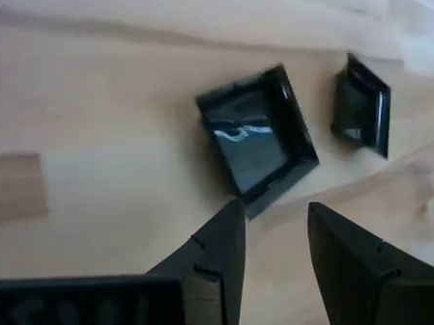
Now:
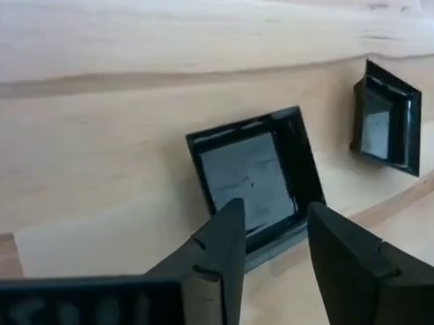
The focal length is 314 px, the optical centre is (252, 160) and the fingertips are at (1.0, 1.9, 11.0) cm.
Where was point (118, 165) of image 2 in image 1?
[133, 108]
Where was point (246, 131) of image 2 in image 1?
[244, 88]
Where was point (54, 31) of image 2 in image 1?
out of view
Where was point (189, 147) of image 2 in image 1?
[198, 103]
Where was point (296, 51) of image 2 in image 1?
[290, 36]
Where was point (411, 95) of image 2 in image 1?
[382, 91]
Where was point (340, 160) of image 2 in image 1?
[323, 138]
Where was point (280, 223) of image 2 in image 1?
[272, 175]
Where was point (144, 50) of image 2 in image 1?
[162, 10]
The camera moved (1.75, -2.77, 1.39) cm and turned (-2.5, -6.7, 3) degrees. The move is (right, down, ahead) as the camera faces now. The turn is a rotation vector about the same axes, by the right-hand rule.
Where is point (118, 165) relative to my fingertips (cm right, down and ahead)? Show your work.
In image 1: (133, 108)
Lens distortion: small
With the camera's turn undone = (133, 108) rotated by (2.5, 6.7, -3) degrees = (170, 101)
Parallax in y = 101 − 165 = -64 px
Pixels from centre = 101 − 160 = -59 px
Depth = (focal length × move down − pixels from centre × move ahead) ÷ parallax = (314 × (-2.77) − (-59) × 1.39) ÷ (-64) = (-869.78 − (-82.01)) ÷ (-64) = -787.77 ÷ (-64) = 12.3 cm
Right of the camera = (x − centre x) × depth ÷ focal length = (118 − 252) × 12.3 ÷ 314 = -5.2 cm
Down from the camera = (y − centre y) × depth ÷ focal length = (165 − 160) × 12.3 ÷ 314 = 0.2 cm
From the fingertips = (right, down, depth) − fingertips = (-5.2, 0.2, 12.3) − (1.0, 1.9, 11.0) = (-6.2, -1.7, 1.3) cm
Between the fingers? no
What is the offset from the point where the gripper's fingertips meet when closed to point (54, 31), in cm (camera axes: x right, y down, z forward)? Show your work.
In image 1: out of view, so can't triangulate
Depth by eye ≈ 11.7 cm
Right of the camera ≈ -7.5 cm
Down from the camera ≈ -4.9 cm
From the fingertips = (right, down, depth) − fingertips = (-7.5, -4.9, 11.7) − (1.0, 1.9, 11.0) = (-8.5, -6.8, 0.7) cm
Between the fingers? no
